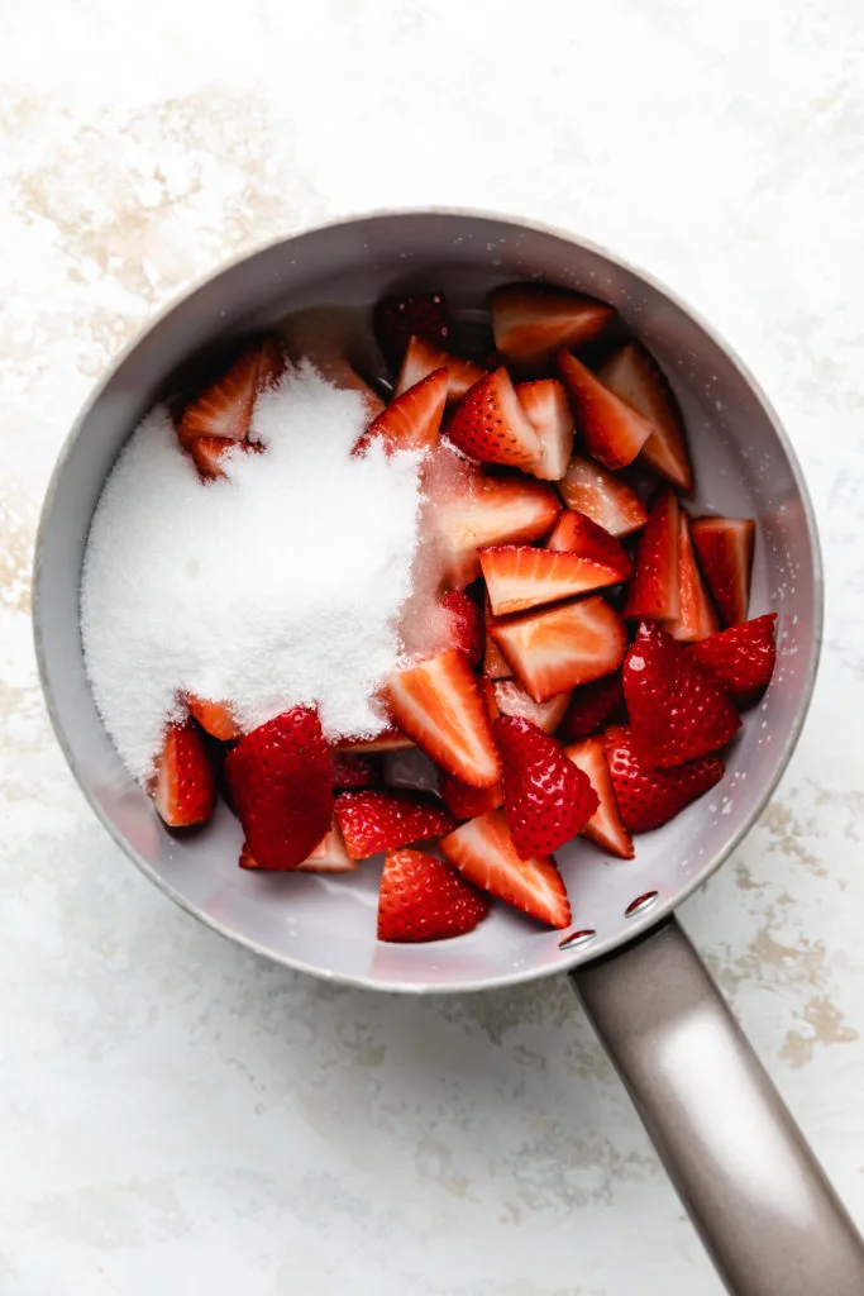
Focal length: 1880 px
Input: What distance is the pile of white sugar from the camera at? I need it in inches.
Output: 16 in.
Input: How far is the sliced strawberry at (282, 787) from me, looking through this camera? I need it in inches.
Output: 16 in.
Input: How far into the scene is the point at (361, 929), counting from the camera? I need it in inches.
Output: 17 in.
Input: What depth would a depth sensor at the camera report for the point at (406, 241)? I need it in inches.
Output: 16 in.
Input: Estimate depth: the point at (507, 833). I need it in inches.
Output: 16 in.
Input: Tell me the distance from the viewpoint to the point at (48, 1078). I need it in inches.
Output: 18 in.
